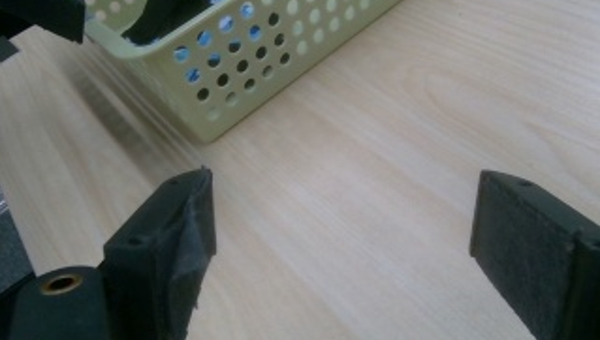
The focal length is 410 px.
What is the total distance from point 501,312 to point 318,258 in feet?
0.279

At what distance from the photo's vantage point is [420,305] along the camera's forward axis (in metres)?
0.182

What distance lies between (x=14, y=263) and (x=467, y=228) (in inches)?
47.40

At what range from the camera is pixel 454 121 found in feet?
0.780

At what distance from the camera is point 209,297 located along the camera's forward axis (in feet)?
0.679

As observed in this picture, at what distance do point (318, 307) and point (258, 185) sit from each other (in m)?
0.082

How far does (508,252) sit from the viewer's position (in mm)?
85

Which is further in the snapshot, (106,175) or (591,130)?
(106,175)

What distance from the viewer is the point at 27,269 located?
3.401 ft

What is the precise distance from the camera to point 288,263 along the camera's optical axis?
208 millimetres

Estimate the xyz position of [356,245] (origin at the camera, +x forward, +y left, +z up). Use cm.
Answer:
(20.6, -2.9, -3.8)

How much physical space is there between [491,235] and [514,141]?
15.1 centimetres

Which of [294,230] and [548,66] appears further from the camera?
[548,66]

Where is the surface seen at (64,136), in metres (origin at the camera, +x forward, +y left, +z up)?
(0.308, 0.176, 0.026)

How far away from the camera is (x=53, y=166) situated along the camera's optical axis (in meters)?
0.291

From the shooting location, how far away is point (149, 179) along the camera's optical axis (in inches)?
10.37

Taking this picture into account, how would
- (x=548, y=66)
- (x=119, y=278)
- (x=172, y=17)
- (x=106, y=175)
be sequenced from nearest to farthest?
(x=119, y=278), (x=548, y=66), (x=106, y=175), (x=172, y=17)

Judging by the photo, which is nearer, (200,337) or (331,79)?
(200,337)

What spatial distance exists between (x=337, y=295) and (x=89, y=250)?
0.150 meters

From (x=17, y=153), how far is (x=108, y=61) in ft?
0.343

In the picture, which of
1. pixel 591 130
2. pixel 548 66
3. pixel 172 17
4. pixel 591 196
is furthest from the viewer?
pixel 172 17

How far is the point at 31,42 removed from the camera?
405 mm

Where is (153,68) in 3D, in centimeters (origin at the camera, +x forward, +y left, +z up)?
(21.1, 7.5, 5.2)
